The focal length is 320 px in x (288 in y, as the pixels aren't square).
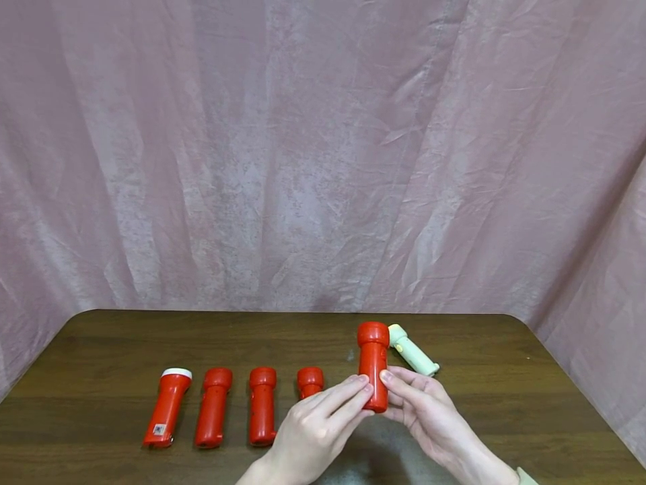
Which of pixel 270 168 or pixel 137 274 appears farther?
pixel 137 274

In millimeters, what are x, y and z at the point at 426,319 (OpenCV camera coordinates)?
(239, 196, 754)

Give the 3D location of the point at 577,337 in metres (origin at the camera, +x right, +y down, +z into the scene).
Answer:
(0.502, 0.208, 0.647)

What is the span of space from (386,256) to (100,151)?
51.4 centimetres

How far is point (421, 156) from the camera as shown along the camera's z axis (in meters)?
0.516

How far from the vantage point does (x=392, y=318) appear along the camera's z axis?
763 millimetres

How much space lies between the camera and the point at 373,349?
43.5 cm

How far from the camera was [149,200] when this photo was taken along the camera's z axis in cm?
53.3

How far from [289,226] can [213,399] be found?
1.094ft

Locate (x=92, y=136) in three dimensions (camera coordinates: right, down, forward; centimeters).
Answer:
(-32.8, -16.7, 45.5)

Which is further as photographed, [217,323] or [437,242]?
[217,323]

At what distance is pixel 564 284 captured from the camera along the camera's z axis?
708 mm

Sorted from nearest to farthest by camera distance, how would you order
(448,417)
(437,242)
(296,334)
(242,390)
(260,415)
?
(448,417) → (260,415) → (242,390) → (437,242) → (296,334)

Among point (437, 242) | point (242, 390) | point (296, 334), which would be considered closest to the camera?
point (242, 390)

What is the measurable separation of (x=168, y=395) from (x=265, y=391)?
0.499 ft

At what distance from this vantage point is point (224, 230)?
578mm

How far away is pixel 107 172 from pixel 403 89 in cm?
45.8

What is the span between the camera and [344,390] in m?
0.371

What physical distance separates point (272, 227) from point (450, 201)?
314 millimetres

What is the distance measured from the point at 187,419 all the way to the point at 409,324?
1.569ft

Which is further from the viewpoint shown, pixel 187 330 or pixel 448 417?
pixel 187 330

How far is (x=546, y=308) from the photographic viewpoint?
0.755 m

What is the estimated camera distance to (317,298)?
0.710 meters
